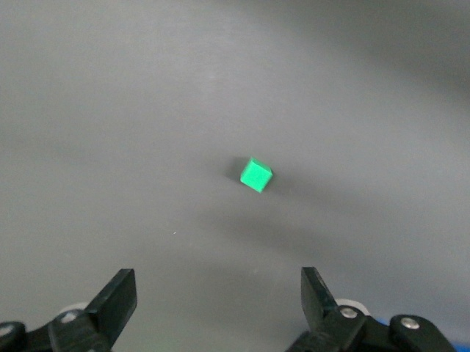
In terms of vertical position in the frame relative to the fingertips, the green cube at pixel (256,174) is further up.
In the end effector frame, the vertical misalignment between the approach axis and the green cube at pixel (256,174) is 4.4 cm up.
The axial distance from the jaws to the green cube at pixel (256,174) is 28.5 cm.
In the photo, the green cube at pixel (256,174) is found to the right of the gripper.
